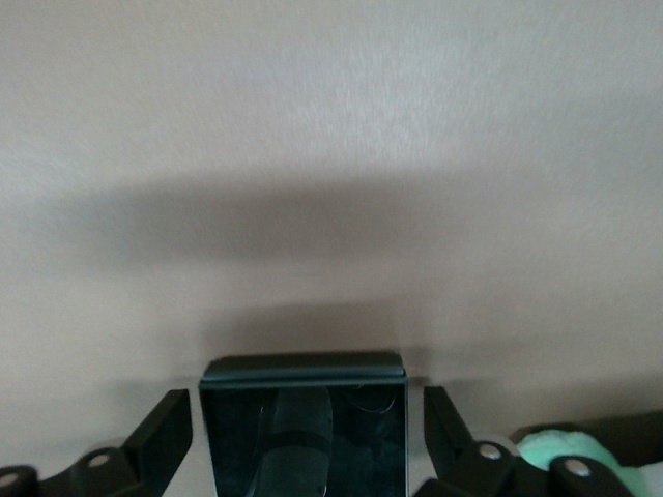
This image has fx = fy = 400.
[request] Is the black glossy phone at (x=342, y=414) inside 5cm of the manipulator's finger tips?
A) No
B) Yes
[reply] B
